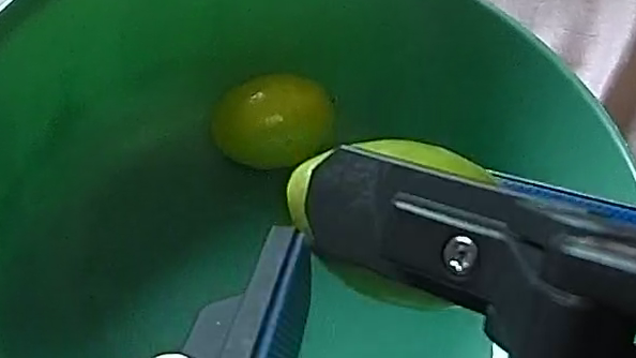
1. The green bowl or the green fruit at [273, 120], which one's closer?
The green bowl.
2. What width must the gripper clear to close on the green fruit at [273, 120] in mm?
About 46 mm.
